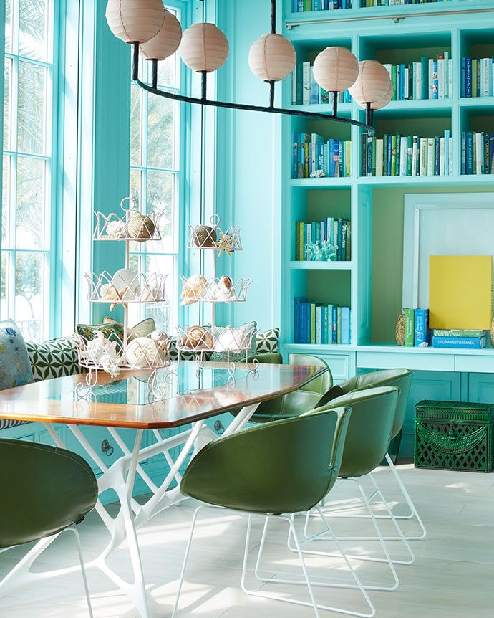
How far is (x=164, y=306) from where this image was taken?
633cm

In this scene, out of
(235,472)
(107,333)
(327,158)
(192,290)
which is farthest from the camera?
(327,158)

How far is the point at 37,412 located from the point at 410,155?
398 centimetres

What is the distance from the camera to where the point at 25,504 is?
9.14 feet

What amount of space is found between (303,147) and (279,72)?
2410mm

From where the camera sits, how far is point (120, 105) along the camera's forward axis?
5832mm

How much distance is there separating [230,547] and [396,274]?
3.03m

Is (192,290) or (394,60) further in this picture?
(394,60)

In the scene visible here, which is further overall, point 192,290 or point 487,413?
point 487,413

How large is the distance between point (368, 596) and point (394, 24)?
4033 millimetres

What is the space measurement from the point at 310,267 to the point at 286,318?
15.5 inches

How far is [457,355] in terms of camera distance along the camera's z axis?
614cm

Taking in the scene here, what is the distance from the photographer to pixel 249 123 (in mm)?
6529

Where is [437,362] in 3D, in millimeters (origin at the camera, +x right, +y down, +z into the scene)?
(1270, 354, 6190)

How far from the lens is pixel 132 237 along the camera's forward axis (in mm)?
4115

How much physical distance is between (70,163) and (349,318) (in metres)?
2.19

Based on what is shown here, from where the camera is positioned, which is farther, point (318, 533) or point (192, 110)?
point (192, 110)

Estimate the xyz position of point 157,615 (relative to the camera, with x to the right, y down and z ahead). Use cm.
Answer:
(-33, 114, 344)

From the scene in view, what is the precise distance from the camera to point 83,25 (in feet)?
18.6

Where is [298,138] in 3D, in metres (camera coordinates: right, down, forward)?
(0.37, -1.21, 6.52)

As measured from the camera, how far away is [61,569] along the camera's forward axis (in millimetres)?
3781

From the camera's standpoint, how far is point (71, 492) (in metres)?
2.94

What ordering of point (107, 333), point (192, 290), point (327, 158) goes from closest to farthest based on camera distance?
point (192, 290)
point (107, 333)
point (327, 158)
